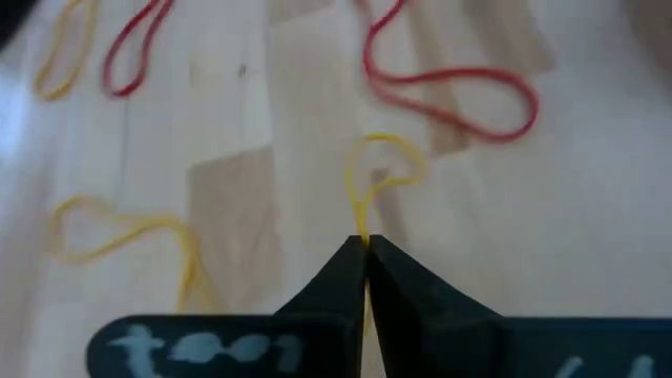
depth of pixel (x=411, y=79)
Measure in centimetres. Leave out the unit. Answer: 16
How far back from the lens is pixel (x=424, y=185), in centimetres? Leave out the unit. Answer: 14
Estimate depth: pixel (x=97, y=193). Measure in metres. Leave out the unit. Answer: 0.18
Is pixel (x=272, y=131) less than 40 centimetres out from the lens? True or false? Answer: True
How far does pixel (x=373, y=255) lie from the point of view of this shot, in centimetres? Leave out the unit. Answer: 9
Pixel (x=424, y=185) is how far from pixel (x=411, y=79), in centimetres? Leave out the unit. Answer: 5
